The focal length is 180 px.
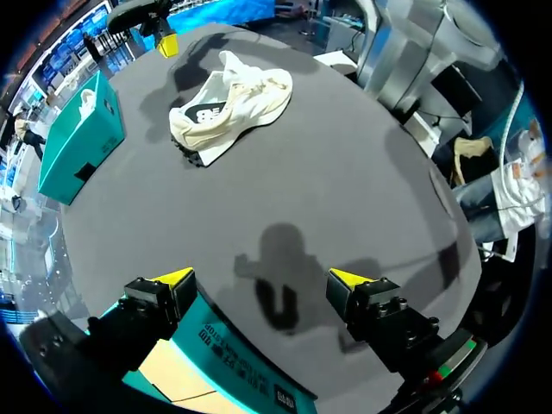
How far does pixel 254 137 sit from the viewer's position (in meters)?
0.343

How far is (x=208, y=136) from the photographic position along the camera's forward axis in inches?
10.74

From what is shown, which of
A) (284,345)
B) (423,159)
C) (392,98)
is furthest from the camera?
(392,98)

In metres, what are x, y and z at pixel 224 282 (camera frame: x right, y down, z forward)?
(-0.074, 0.123, 0.273)

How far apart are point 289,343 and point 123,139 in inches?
23.70

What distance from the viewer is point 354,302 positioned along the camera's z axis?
0.070 meters

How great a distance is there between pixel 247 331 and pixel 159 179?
32.9 centimetres

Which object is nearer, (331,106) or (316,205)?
(316,205)

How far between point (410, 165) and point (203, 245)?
48.0cm

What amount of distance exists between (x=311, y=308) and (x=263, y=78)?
1.378 feet

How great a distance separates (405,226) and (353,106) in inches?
12.18

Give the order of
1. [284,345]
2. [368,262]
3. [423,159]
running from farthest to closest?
[423,159] > [368,262] > [284,345]

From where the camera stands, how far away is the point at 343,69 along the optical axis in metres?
0.713

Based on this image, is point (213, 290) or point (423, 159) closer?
point (213, 290)

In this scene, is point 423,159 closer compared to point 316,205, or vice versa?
point 316,205

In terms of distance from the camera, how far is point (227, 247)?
28.8cm

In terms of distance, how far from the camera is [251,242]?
291mm

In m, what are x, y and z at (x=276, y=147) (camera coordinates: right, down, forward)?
(0.011, -0.112, 0.337)

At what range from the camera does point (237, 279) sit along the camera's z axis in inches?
10.83

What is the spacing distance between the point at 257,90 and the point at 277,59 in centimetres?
28.3

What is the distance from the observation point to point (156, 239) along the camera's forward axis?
0.288 meters

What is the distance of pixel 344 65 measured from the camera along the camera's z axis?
0.725 meters

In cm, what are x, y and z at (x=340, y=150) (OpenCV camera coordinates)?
(14.1, -11.3, 33.8)
